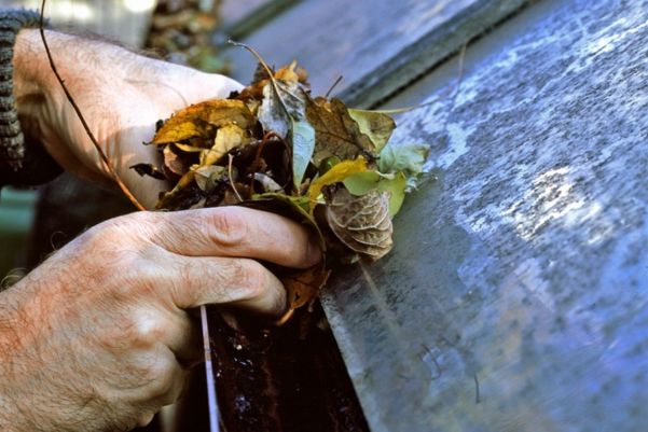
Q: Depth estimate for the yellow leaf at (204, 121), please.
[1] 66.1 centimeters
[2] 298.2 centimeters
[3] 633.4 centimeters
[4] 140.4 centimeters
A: 1
